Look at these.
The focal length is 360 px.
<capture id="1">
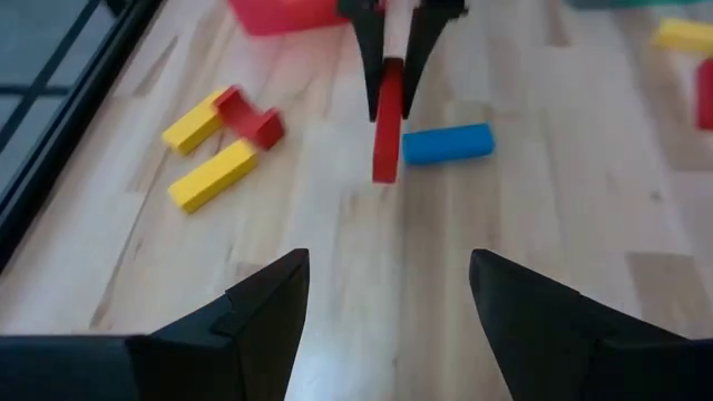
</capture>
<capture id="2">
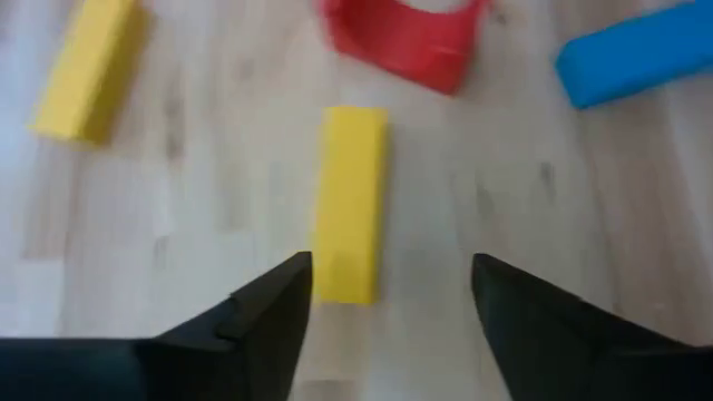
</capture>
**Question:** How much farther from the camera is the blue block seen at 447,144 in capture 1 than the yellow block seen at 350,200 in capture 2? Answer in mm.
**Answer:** 165

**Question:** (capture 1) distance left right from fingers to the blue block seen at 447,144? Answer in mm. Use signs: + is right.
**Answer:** +63

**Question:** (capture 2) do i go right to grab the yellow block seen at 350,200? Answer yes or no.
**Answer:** No

